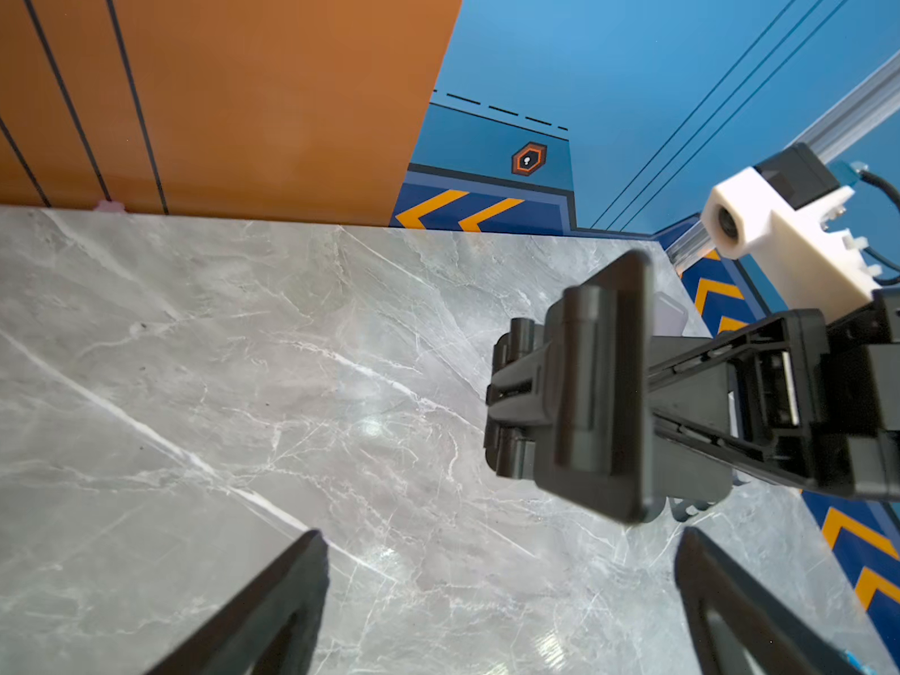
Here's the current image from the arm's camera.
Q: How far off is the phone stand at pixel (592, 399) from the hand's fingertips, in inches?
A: 1.6 inches
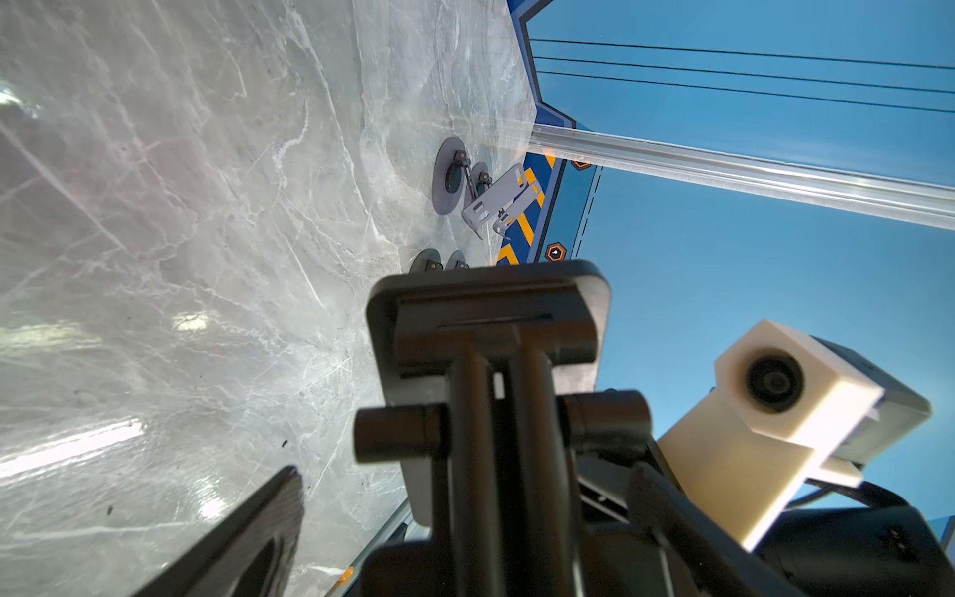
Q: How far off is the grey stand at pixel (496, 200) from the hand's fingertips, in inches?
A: 12.3 inches
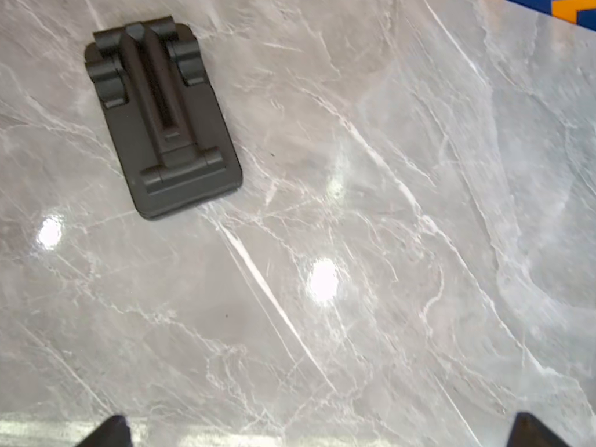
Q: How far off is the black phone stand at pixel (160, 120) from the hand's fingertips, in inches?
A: 7.8 inches
